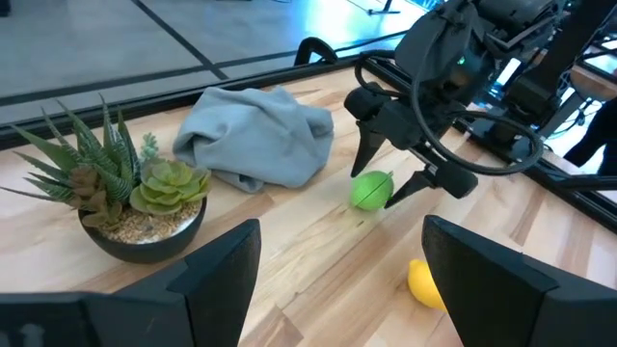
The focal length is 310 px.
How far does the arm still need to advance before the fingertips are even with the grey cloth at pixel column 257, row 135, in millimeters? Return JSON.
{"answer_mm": 288}
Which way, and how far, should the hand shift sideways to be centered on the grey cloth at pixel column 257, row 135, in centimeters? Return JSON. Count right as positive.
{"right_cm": -7.9}
